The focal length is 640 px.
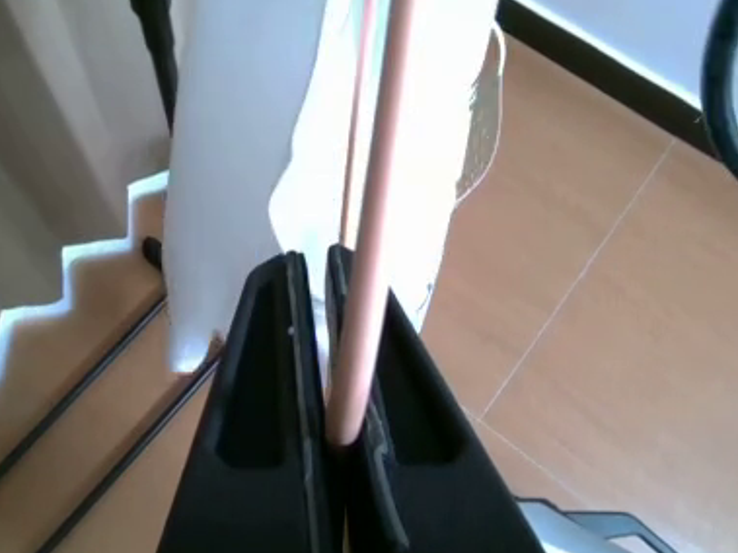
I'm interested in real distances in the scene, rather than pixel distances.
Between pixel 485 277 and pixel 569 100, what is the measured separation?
502 millimetres

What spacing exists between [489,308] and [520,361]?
121 mm

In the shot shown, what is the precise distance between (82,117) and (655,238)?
116.2 centimetres

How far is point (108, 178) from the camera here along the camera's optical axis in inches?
42.40

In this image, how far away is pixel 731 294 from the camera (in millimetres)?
1404

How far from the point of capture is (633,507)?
121.2 cm

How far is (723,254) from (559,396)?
48.3 cm

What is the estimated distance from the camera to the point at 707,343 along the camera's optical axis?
135.5 cm

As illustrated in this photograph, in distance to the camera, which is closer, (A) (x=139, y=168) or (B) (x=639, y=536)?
(B) (x=639, y=536)

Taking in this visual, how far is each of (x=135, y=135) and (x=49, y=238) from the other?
25.5 cm

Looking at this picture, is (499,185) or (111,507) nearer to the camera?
(111,507)

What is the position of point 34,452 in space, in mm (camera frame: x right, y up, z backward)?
(-630, -333, -1098)

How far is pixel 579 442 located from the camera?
4.090ft

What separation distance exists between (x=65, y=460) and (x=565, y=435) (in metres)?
0.946

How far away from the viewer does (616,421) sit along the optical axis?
1.271 metres

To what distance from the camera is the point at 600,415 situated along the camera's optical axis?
1272 mm

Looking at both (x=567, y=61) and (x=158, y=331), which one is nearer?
(x=158, y=331)

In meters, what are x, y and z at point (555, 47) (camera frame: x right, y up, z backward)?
(0.416, 0.521, -1.539)

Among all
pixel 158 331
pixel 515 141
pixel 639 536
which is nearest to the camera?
pixel 639 536

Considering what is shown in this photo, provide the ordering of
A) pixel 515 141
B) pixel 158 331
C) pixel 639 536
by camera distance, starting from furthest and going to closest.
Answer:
pixel 515 141 → pixel 158 331 → pixel 639 536

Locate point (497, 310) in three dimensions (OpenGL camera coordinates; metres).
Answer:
(0.254, -0.069, -1.333)

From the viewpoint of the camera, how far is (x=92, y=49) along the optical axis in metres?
0.927

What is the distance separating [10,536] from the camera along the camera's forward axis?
1037 mm
